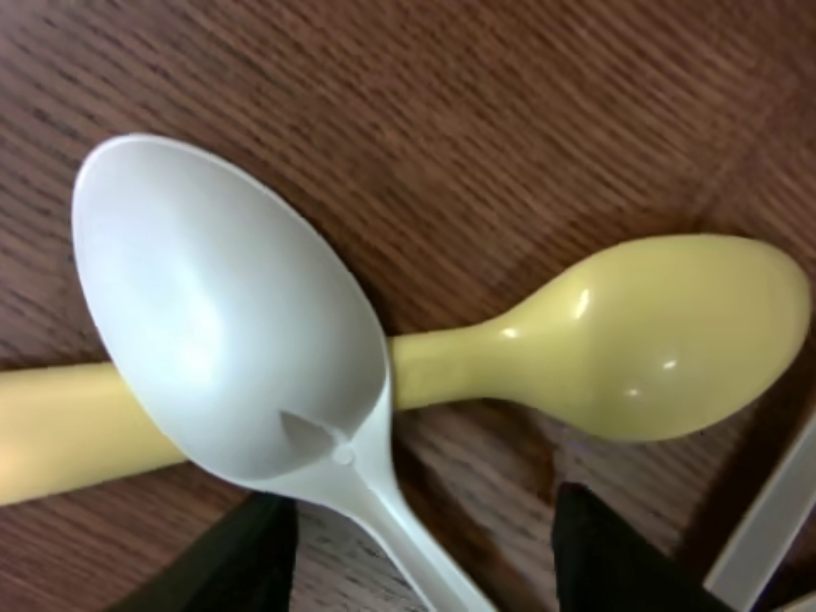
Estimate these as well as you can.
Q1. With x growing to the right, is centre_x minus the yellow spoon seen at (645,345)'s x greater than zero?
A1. no

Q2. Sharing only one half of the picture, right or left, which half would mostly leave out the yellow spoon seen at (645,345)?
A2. left

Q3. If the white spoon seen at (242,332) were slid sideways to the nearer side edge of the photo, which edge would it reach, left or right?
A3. left

